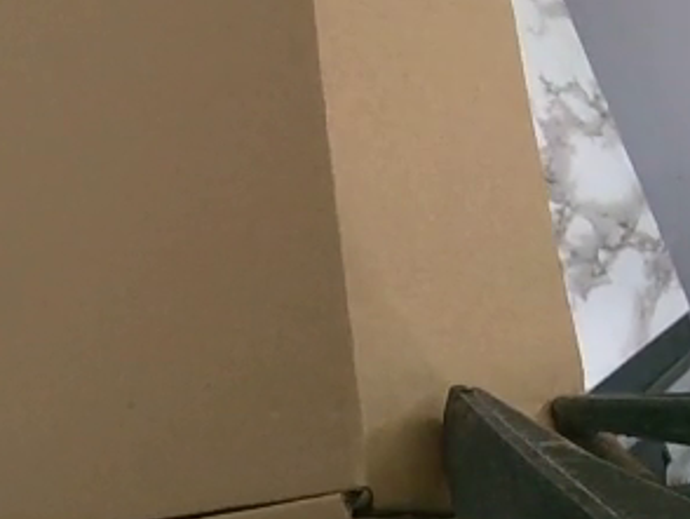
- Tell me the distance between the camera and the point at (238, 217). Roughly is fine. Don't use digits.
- One hundred seventy-two millimetres.
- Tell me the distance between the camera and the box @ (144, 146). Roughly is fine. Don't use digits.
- One hundred ninety-eight millimetres.
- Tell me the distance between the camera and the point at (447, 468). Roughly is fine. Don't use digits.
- One hundred fifty-four millimetres.
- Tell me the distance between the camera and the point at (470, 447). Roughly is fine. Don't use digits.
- One hundred thirty-nine millimetres.
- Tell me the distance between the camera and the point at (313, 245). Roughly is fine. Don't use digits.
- One hundred fifty-seven millimetres.
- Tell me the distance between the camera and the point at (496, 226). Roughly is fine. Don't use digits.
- One hundred eighty-nine millimetres.
